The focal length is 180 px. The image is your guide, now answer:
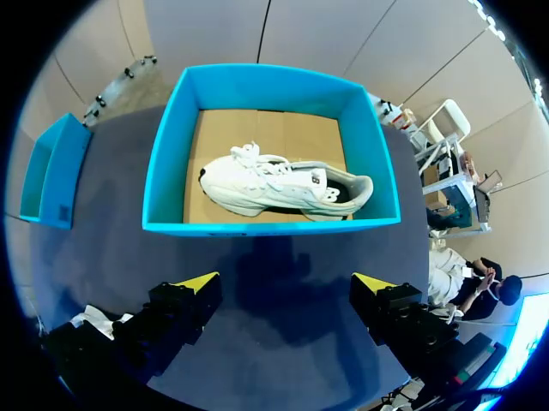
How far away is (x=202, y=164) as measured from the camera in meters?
0.33

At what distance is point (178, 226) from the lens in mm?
180

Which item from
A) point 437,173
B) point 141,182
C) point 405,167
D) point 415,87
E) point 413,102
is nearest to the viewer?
point 141,182

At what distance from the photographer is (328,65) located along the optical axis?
3.940 ft

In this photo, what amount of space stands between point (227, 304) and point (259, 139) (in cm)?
34.5

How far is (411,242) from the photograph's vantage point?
16.63 inches

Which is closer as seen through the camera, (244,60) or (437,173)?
(437,173)

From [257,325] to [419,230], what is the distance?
0.51 metres

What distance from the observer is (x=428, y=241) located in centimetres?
44.4

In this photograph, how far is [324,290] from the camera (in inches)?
13.59

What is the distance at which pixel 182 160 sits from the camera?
29.2cm

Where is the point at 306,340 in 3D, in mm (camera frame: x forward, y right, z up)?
(315, 43, -280)

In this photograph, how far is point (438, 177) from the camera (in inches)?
35.28

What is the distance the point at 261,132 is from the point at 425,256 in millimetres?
592

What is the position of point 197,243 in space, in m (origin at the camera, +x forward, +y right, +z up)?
(0.309, -0.168, -0.062)

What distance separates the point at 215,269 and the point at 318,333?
25.7 centimetres

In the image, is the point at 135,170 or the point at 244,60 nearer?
the point at 135,170

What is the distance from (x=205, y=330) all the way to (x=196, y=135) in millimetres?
411

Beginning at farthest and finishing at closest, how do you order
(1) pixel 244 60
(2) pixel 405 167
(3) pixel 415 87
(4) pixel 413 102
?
(4) pixel 413 102, (3) pixel 415 87, (1) pixel 244 60, (2) pixel 405 167

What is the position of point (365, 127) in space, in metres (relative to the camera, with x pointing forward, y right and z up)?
(0.318, 0.163, 0.172)

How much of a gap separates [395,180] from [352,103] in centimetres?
25.1

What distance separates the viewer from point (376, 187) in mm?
308

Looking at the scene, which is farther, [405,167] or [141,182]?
[405,167]
